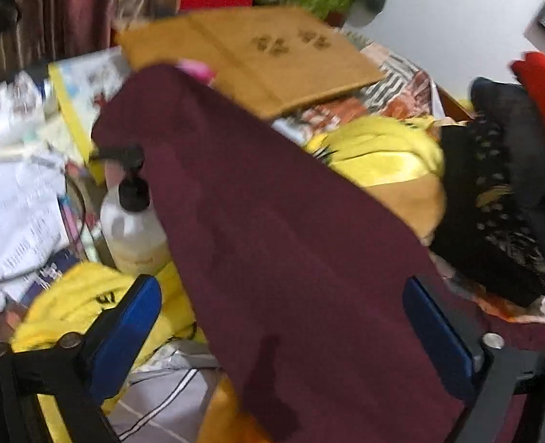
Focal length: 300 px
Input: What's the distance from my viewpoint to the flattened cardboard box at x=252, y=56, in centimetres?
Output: approximately 45.7 cm
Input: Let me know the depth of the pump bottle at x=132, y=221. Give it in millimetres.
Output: approximately 210 mm
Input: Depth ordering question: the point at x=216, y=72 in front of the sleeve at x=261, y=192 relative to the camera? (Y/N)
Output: N
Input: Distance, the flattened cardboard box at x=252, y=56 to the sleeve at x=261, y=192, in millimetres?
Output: approximately 337 mm
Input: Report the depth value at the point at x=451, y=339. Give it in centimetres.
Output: approximately 7.0 cm
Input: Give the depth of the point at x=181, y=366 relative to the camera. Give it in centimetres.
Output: approximately 19.8 cm
